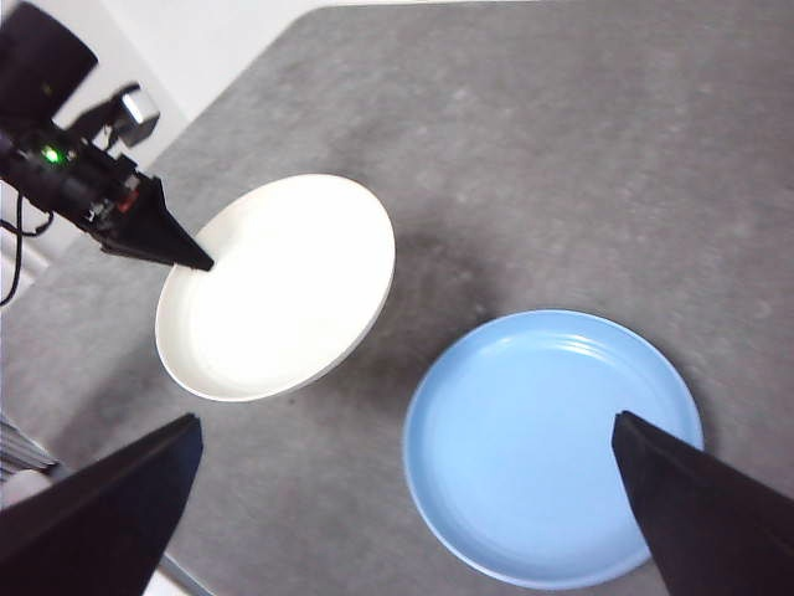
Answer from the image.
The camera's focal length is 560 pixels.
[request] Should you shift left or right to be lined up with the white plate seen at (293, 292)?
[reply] Left, that's it.
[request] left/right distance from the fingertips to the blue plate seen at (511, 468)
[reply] Roughly 2.9 inches right.
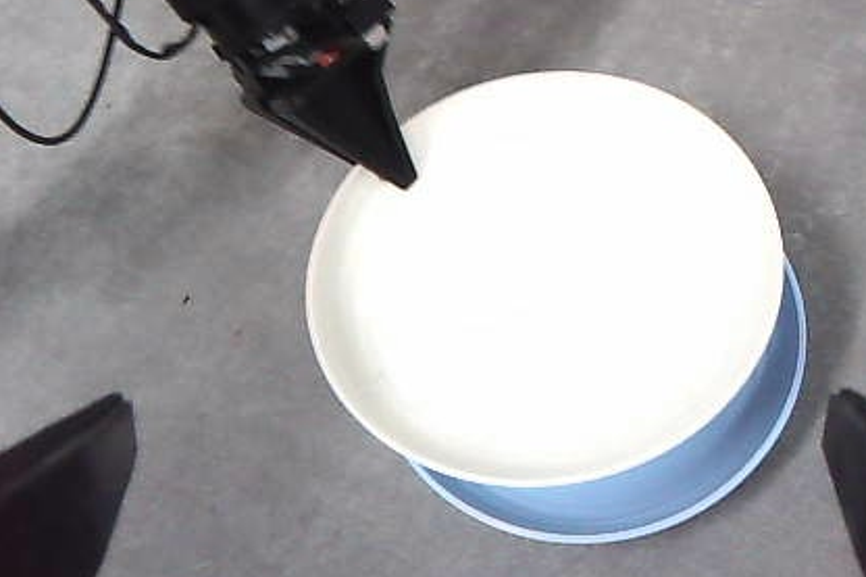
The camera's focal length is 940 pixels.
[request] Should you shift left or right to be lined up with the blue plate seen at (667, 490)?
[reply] Right, that's it.
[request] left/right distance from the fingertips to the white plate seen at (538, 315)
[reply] Roughly 1.0 inches right.
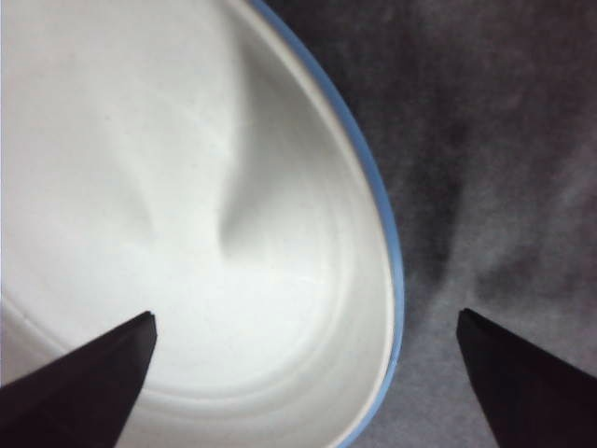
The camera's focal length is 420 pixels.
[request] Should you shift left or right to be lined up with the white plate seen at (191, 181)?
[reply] Left, that's it.
